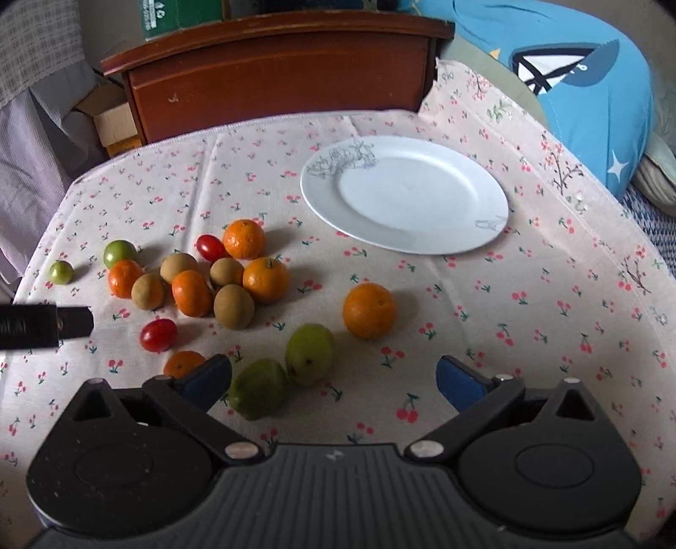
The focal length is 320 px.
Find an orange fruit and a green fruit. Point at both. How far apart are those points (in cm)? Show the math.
Orange fruit: pixel (369, 307), depth: about 18.3 cm
Green fruit: pixel (257, 393), depth: about 15.6 cm
Difference in the image plane: about 7.6 cm
Depth difference = 18.3 - 15.6 = 2.7 cm
Straight-line distance = sqrt(difference in the image plane^2 + depth difference^2) = sqrt(7.6^2 + 2.7^2) = 8.1 cm
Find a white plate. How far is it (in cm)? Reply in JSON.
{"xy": [407, 195], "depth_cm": 29.4}
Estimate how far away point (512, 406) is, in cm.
7.1
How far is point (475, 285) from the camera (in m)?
0.22
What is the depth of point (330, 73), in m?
0.37
